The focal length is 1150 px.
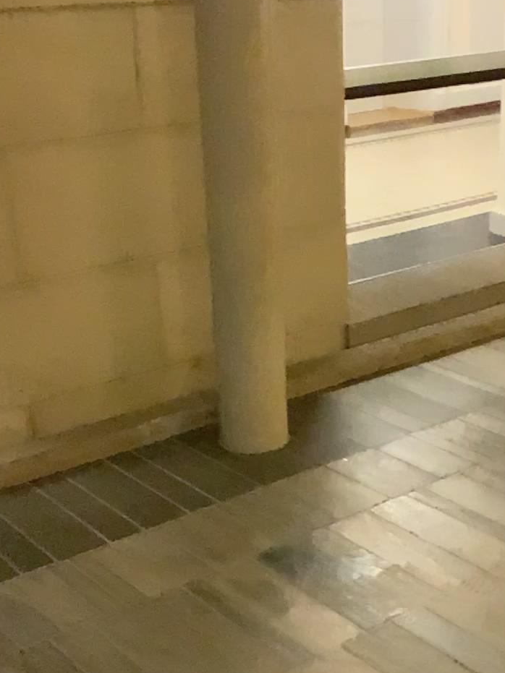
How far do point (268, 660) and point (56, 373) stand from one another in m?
1.56

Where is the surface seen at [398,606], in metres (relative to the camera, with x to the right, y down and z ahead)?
(0.34, 0.64, 2.67)

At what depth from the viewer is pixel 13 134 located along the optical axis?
11.5ft

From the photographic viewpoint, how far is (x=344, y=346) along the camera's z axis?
4306 millimetres

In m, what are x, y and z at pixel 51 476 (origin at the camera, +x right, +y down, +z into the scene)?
(-0.60, 0.42, 3.47)

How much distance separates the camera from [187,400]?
3.91 metres

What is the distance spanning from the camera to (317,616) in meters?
2.65

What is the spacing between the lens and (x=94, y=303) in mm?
3803

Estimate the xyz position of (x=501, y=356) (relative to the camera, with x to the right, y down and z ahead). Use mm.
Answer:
(939, 78, 4302)

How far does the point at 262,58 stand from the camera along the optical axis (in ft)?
12.2

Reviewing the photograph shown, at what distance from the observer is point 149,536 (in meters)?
3.07

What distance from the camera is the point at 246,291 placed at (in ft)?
11.2

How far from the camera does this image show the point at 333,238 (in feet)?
14.6
